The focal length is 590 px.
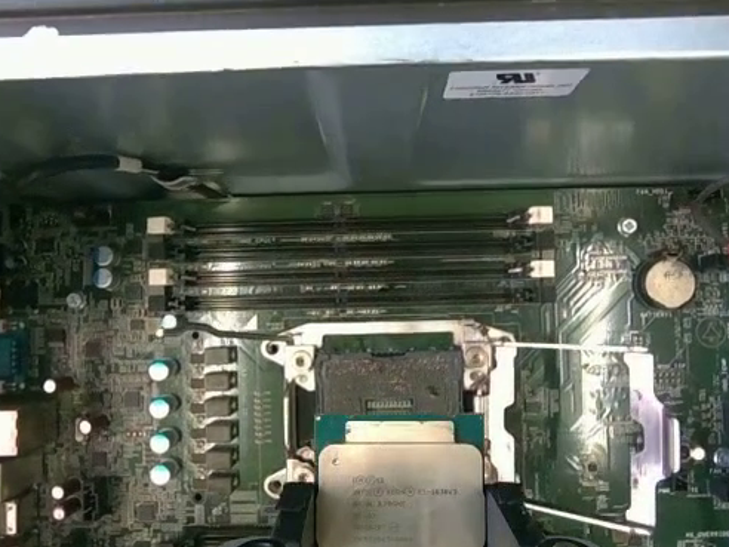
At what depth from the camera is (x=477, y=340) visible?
0.769 ft

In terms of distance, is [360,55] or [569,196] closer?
[360,55]

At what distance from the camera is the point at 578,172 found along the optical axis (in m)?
0.223

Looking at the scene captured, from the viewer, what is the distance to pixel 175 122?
0.159m

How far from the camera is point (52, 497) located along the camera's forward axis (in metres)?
0.234

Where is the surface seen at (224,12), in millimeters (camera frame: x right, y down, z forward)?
(-23, -42, 95)

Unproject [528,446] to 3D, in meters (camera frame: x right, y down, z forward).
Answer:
(0.066, 0.070, 0.236)

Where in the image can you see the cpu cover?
[633, 429]

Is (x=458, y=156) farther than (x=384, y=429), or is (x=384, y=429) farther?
(x=458, y=156)

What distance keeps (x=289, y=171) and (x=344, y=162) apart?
0.89 inches

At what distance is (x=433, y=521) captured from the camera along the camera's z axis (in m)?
0.149

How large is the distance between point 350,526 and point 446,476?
0.028 m

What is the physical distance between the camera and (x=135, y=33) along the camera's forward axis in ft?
0.310

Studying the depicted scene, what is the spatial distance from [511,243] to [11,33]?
0.183m

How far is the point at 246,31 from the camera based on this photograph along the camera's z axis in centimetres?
9.4

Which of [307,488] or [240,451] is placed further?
[240,451]

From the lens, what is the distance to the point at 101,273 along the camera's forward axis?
0.768 ft

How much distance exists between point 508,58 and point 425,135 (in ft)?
0.254
